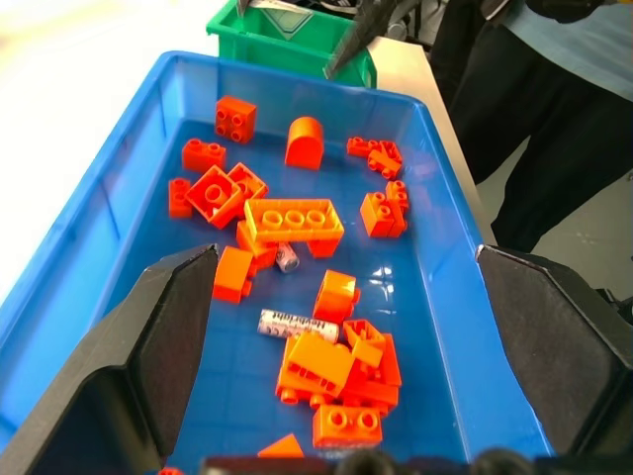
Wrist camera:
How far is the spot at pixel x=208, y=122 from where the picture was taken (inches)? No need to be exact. 14 inches
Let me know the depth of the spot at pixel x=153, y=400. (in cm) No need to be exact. 6 centimetres
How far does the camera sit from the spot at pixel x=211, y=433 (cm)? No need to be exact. 18 centimetres
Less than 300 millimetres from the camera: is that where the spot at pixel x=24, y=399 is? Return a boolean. true
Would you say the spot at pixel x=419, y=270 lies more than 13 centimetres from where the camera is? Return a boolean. true
